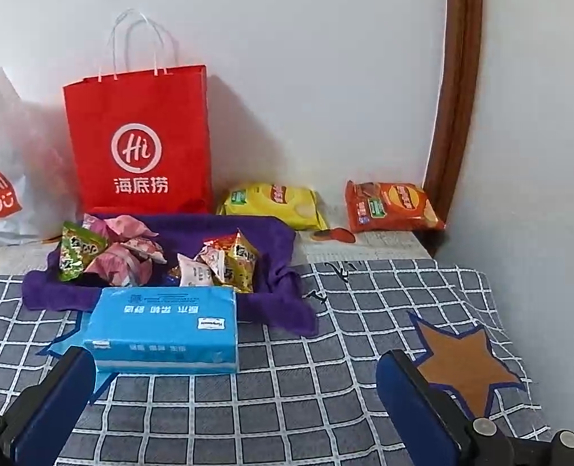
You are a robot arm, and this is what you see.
Question: depth from camera for pixel (111, 30)
Answer: about 47.7 centimetres

Question: Can you tell how far pixel (375, 55) is from the camera?
Answer: about 58.0 centimetres

Question: Does pixel (433, 118) appear closer to the camera than pixel (528, 159) in this picture?
Answer: nope

Question: What distance is pixel (91, 197) from the camera at?
Answer: about 53.7 centimetres

